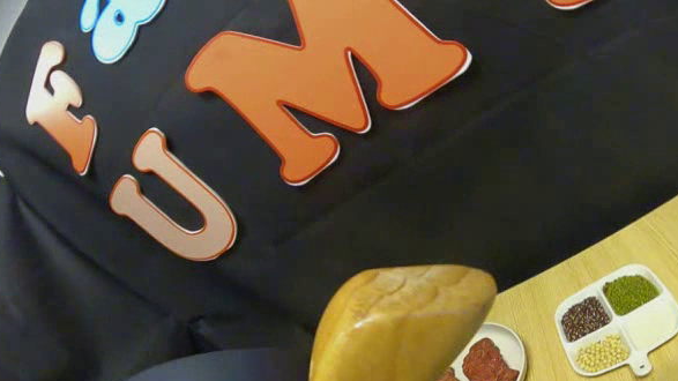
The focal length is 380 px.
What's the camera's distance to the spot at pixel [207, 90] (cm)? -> 58.3cm
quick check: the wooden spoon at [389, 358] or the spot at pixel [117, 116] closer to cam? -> The wooden spoon at [389, 358]
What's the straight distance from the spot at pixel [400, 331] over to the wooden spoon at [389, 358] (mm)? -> 8mm
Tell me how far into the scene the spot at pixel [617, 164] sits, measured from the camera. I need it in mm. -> 497mm
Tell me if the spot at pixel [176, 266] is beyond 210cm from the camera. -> No
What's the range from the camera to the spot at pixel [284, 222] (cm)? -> 67.5cm
